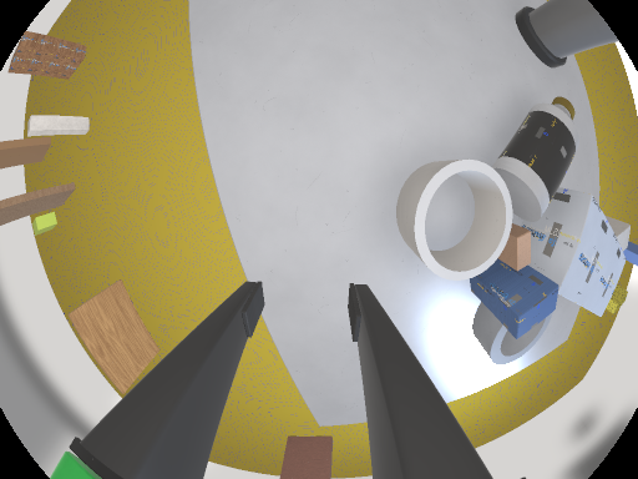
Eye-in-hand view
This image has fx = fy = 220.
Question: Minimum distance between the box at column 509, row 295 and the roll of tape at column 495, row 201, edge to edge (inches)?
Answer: ~1.1 inches

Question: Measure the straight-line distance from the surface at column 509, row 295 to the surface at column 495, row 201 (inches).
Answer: ~3.1 inches

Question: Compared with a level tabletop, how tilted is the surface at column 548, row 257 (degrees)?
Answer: ~90°

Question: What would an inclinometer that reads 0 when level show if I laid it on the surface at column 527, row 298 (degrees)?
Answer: ~90°

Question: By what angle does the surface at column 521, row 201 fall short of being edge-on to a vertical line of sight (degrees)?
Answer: ~0°

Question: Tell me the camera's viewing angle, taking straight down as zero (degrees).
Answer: ~17°

